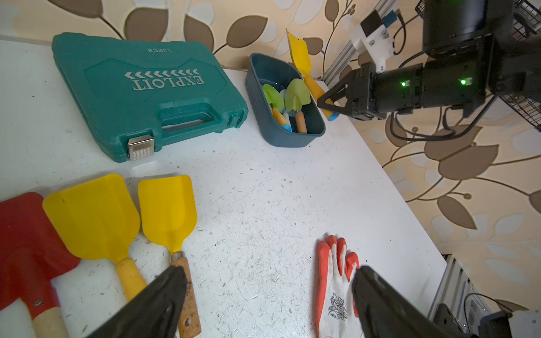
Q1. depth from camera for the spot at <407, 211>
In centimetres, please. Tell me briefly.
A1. Roughly 59.0 cm from the viewpoint.

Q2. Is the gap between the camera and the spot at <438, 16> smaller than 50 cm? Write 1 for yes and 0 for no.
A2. 1

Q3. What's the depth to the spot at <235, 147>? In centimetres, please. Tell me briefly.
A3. About 38.8 cm from the camera.

